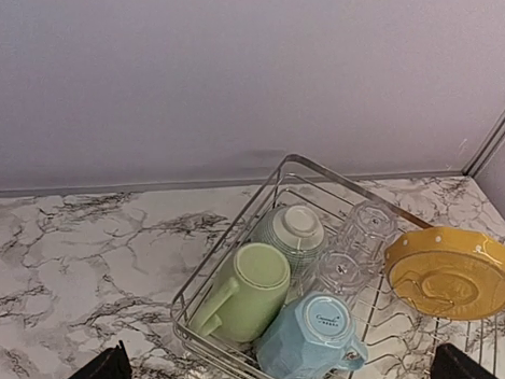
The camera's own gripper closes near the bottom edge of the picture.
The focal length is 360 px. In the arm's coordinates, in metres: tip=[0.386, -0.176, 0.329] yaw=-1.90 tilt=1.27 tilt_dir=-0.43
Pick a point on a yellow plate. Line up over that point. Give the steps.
Yellow plate: at (454, 272)
Where the gripper would land: below the image
Offset right in the image ≈ 0.273 m
Offset up in the image ≈ 0.180 m
Image right, in the arm's axes = (cos(yaw), sin(yaw)) = (cos(-1.90), sin(-1.90)) = (-0.323, -0.946)
Image up, in the arm's axes = (-sin(yaw), cos(yaw)) = (0.946, -0.323)
Move = offset right * image right + offset up * image up = 0.273 * (-0.323, -0.946) + 0.180 * (0.946, -0.323) = (0.082, -0.316) m
New position = tip + move = (0.386, -0.176) + (0.082, -0.316) = (0.468, -0.492) m
Length of the move = sqrt(0.082^2 + (-0.316)^2) = 0.326 m
Lined up to begin with (within 0.02 m)? 0.326 >= 0.02, so no
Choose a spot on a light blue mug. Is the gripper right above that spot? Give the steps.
Light blue mug: at (310, 341)
Where the gripper would land: below the image
Offset right in the image ≈ 0.086 m
Offset up in the image ≈ 0.093 m
Image right, in the arm's axes = (cos(yaw), sin(yaw)) = (cos(-1.90), sin(-1.90)) = (-0.323, -0.946)
Image up, in the arm's axes = (-sin(yaw), cos(yaw)) = (0.946, -0.323)
Move = offset right * image right + offset up * image up = 0.086 * (-0.323, -0.946) + 0.093 * (0.946, -0.323) = (0.060, -0.111) m
New position = tip + move = (0.386, -0.176) + (0.060, -0.111) = (0.446, -0.287) m
Length of the move = sqrt(0.060^2 + (-0.111)^2) = 0.126 m
Lined up (within 0.02 m)? 0.126 >= 0.02, so no
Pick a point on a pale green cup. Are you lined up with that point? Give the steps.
Pale green cup: at (246, 298)
Where the gripper would land: below the image
Offset right in the image ≈ 0.031 m
Offset up in the image ≈ 0.142 m
Image right, in the arm's axes = (cos(yaw), sin(yaw)) = (cos(-1.90), sin(-1.90)) = (-0.323, -0.946)
Image up, in the arm's axes = (-sin(yaw), cos(yaw)) = (0.946, -0.323)
Move = offset right * image right + offset up * image up = 0.031 * (-0.323, -0.946) + 0.142 * (0.946, -0.323) = (0.124, -0.075) m
New position = tip + move = (0.386, -0.176) + (0.124, -0.075) = (0.510, -0.251) m
Length of the move = sqrt(0.124^2 + (-0.075)^2) = 0.145 m
Lined up (within 0.02 m)? 0.145 >= 0.02, so no
